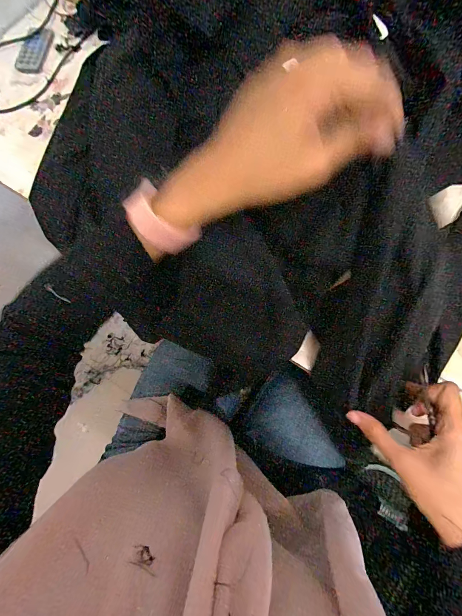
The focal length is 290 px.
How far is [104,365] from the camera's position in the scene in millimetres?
1075

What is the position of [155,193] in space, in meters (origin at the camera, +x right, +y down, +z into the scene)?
(-0.053, -0.080, 0.204)

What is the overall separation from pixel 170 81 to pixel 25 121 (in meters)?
0.23

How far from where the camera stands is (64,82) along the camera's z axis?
43.4cm

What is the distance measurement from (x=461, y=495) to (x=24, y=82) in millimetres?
701

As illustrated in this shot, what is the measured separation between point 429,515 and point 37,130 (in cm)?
63.6

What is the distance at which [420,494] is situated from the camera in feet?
0.81

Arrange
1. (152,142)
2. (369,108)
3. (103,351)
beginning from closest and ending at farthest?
(369,108) < (152,142) < (103,351)

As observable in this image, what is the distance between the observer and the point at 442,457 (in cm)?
24.5

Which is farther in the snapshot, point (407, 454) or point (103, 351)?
point (103, 351)

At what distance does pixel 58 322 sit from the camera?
0.901 feet

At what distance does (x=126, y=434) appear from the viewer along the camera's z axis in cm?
45.3

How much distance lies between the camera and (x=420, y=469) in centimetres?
25.0

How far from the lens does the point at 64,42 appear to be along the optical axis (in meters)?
0.44

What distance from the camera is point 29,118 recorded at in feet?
1.37

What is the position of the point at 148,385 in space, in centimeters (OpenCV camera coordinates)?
(-14.0, 13.1, 49.7)

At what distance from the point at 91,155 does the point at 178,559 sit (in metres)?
0.40

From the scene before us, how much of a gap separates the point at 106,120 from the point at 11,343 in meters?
0.28

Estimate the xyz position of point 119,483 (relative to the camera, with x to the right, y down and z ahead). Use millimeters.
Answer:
(-84, 132, 220)

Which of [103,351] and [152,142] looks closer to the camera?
[152,142]

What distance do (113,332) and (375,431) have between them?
1.00m

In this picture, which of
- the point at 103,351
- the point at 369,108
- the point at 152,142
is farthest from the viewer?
the point at 103,351

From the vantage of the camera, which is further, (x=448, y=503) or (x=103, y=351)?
(x=103, y=351)
